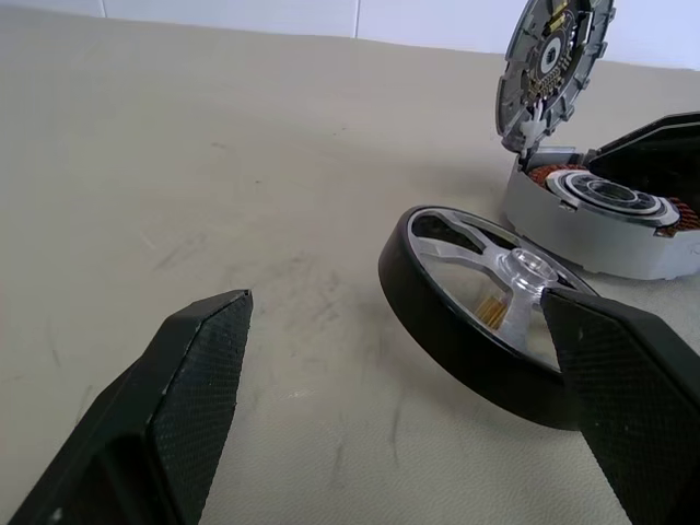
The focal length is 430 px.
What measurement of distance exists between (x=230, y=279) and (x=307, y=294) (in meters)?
0.031

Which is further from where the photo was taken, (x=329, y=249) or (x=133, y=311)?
(x=329, y=249)

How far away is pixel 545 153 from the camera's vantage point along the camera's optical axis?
23.0 centimetres

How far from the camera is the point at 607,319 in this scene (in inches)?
3.02

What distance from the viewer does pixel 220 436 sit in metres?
0.083

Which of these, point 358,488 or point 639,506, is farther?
point 358,488

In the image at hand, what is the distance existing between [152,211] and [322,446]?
142 mm

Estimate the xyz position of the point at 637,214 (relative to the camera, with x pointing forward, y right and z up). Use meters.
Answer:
(0.184, 0.123, 0.024)

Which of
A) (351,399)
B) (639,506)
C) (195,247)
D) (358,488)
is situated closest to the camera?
(639,506)

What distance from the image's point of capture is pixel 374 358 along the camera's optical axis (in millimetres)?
137

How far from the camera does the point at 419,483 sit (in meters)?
0.105

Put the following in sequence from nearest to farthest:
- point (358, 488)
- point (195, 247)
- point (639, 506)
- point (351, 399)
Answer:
point (639, 506)
point (358, 488)
point (351, 399)
point (195, 247)

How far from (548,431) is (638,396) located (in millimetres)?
58

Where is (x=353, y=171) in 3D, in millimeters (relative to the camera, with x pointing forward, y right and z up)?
(257, 0, 59)

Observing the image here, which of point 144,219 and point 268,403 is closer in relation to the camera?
point 268,403

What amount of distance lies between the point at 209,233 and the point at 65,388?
0.287 feet

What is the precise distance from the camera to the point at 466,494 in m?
0.104

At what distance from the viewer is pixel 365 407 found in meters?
0.122

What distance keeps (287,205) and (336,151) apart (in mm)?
84

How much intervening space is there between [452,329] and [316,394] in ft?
0.148

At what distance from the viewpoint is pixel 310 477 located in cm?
10.4

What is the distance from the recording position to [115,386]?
6.3 cm

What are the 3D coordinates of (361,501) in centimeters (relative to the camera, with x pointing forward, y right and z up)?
(10.1, 0.2, -5.5)
